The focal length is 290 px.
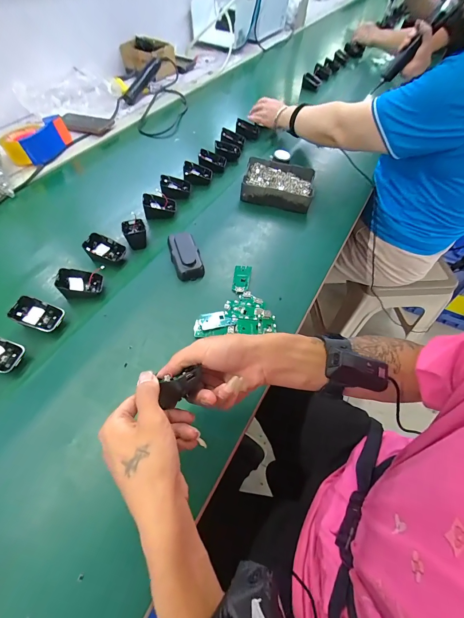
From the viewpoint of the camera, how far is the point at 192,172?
688 millimetres

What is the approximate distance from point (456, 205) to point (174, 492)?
0.795 m

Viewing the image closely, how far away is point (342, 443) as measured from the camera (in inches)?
24.30

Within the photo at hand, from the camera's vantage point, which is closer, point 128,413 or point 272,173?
point 128,413

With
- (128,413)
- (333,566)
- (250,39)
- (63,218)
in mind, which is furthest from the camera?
(250,39)

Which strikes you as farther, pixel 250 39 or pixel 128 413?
pixel 250 39

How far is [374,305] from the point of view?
910mm

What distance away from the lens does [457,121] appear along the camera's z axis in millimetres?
544

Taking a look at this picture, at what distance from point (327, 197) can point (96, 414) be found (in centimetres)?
79.0

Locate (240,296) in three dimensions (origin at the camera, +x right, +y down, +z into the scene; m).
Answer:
(0.015, -0.022, 0.511)

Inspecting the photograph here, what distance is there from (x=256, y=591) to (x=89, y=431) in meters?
0.273

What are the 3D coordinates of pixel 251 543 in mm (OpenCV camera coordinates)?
(35, 416, 510)

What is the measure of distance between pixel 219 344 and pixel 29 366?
1.064 feet

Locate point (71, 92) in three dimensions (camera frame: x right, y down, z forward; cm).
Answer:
(-48.2, -65.1, 86.3)

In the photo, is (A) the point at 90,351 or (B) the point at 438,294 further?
(B) the point at 438,294

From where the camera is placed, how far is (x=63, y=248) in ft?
2.647

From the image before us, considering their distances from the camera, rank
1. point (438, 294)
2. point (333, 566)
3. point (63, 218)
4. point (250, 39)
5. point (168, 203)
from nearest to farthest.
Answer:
point (333, 566) < point (168, 203) < point (63, 218) < point (438, 294) < point (250, 39)

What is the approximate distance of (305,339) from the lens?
33.8 cm

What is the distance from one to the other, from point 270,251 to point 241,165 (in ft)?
1.053

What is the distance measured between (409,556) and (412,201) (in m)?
0.712

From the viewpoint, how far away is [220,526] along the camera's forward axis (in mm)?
518

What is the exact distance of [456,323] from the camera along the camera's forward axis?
134.1 centimetres

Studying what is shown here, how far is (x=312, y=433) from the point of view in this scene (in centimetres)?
64.0
